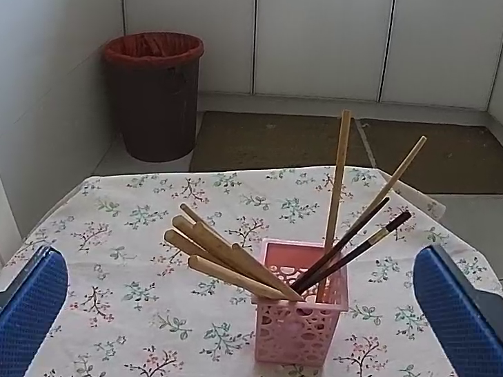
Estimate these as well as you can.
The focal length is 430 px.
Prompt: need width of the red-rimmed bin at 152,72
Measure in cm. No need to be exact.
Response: Approx. 24 centimetres

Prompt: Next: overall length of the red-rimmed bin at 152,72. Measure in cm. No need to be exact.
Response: Approx. 37 centimetres

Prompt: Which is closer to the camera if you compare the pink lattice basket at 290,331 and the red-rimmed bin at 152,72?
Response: The pink lattice basket

